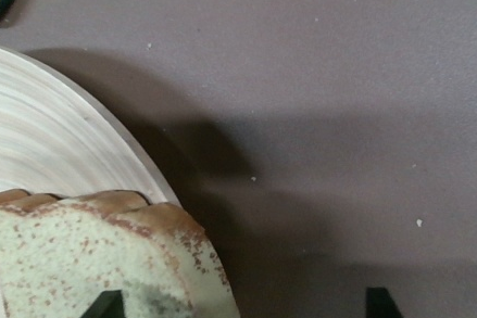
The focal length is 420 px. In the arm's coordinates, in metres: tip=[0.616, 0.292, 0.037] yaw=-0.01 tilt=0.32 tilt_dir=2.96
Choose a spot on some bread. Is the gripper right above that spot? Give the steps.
Bread: at (61, 251)
Spot straight below the gripper: (245, 297)
Offset right in the picture ≈ -0.078 m
Offset up in the picture ≈ 0.016 m
Picture right, in the arm's axes = (cos(yaw), sin(yaw)) = (cos(-0.01), sin(-0.01)) = (1.000, -0.010)
Picture up, in the arm's axes = (-sin(yaw), cos(yaw)) = (0.010, 1.000)
Move = offset right × picture right + offset up × picture up = -0.078 × (1.000, -0.010) + 0.016 × (0.010, 1.000) = (-0.078, 0.017) m
Goal = tip + move = (0.616, 0.292) + (-0.078, 0.017) = (0.538, 0.309) m
Length of the move = √((-0.078)² + 0.017²) = 0.080 m
Lined up (within 0.02 m)? 0.080 ≥ 0.02, so no
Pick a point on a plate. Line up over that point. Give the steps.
Plate: at (8, 124)
Spot straight below the gripper: (245, 297)
Offset right in the picture ≈ -0.138 m
Offset up in the picture ≈ 0.070 m
Picture right, in the arm's axes = (cos(yaw), sin(yaw)) = (cos(-0.01), sin(-0.01)) = (1.000, -0.010)
Picture up, in the arm's axes = (-sin(yaw), cos(yaw)) = (0.010, 1.000)
Move = offset right × picture right + offset up × picture up = -0.138 × (1.000, -0.010) + 0.070 × (0.010, 1.000) = (-0.137, 0.071) m
Goal = tip + move = (0.616, 0.292) + (-0.137, 0.071) = (0.479, 0.363) m
Length of the move = √((-0.137)² + 0.071²) = 0.154 m
Lined up before moving (within 0.02 m)? 0.154 ≥ 0.02, so no
